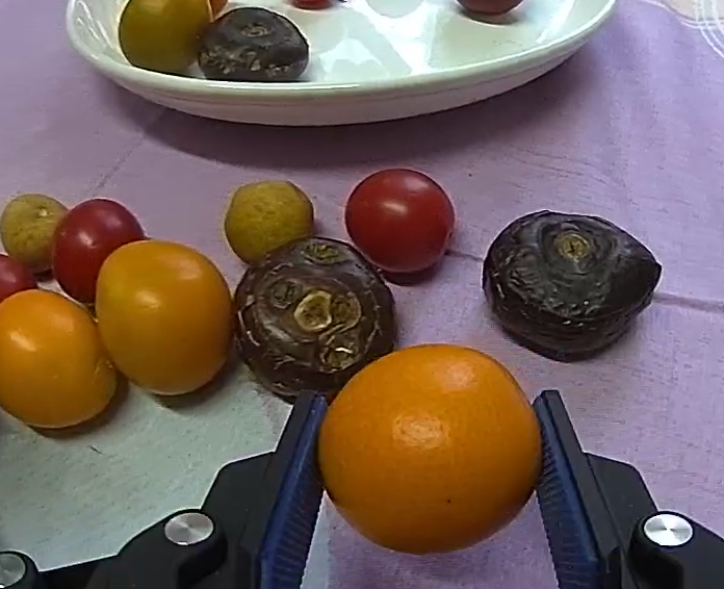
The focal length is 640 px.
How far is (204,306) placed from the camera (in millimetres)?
151

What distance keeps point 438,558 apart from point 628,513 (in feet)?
0.216

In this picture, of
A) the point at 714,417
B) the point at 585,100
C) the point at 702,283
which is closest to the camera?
the point at 714,417

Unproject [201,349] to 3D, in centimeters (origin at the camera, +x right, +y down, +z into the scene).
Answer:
(-3.9, 1.3, 15.1)

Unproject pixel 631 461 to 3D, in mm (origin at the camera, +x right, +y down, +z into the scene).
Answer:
(66, 43, 146)

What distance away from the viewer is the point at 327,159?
0.219 meters

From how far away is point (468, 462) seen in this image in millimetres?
96

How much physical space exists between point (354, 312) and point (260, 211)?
0.138 feet

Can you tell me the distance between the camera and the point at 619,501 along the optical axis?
0.083 meters

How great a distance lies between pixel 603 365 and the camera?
0.536 ft

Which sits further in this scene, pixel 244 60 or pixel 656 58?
pixel 656 58

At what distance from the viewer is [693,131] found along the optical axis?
0.219 meters

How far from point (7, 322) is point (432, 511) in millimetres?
117

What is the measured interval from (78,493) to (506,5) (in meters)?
0.246

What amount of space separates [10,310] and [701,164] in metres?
0.230

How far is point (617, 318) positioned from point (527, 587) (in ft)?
0.230

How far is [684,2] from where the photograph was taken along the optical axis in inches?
10.89

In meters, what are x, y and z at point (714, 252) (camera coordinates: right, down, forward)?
(0.112, -0.012, 0.183)

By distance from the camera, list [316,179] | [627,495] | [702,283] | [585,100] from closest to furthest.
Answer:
[627,495] → [702,283] → [316,179] → [585,100]

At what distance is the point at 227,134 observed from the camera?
23.1 centimetres

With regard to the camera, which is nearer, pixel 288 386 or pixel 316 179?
pixel 288 386

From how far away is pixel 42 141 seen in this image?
0.790 feet
